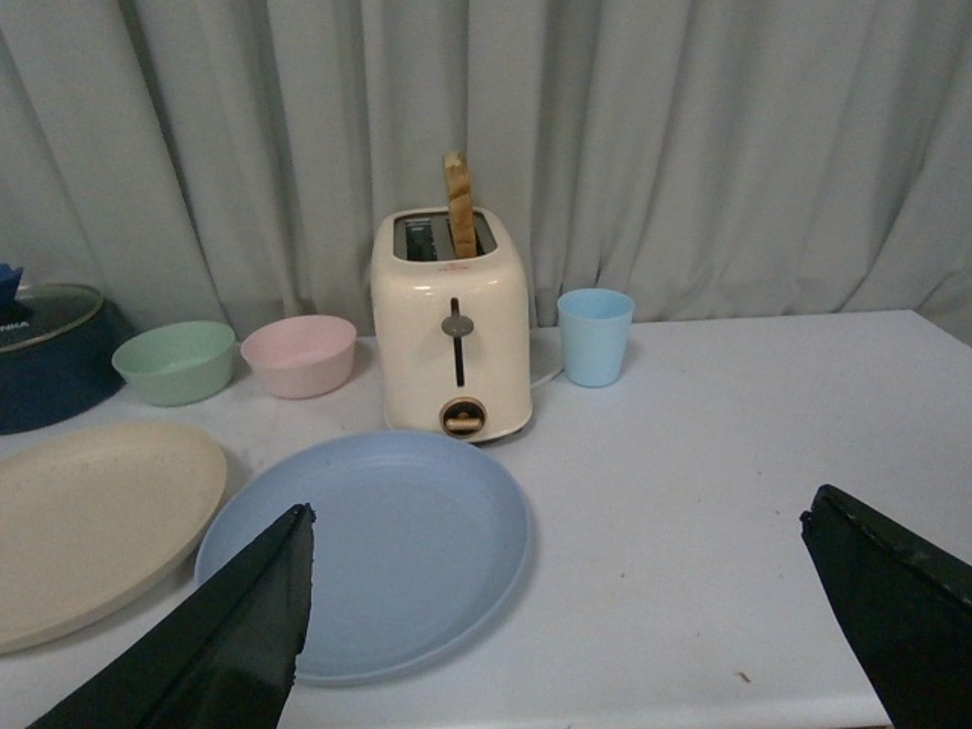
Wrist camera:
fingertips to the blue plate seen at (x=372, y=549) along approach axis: 0.235 meters
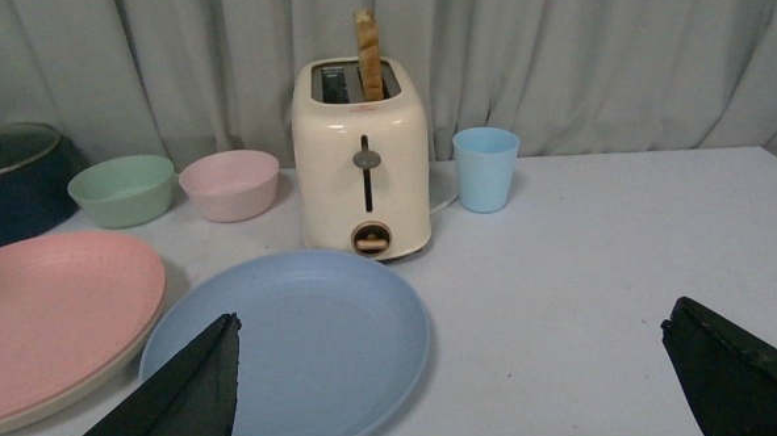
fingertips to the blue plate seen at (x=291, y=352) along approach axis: 0.235 meters
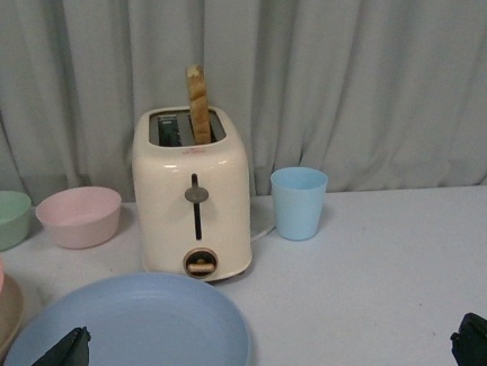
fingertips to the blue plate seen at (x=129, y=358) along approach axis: 0.238 meters
